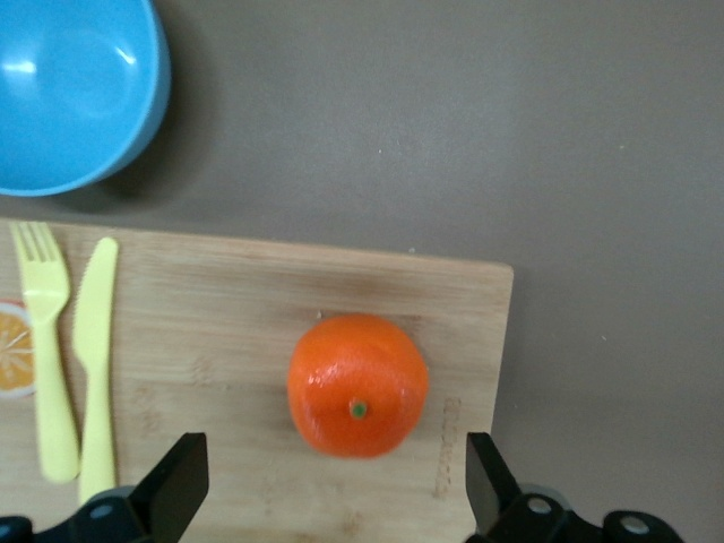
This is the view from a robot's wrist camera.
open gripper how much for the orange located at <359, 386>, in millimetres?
about 72mm
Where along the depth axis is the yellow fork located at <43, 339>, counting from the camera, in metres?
about 0.253m
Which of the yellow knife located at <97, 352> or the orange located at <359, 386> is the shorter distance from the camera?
the orange
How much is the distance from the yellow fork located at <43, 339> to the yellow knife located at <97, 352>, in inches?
about 1.2in
